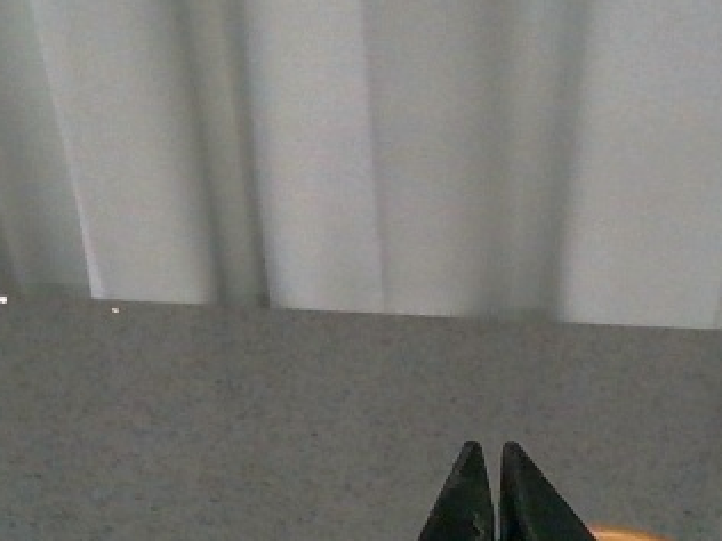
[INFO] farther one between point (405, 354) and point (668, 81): Point (405, 354)
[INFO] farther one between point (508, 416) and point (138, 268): Point (138, 268)
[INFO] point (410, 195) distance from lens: 55.7cm
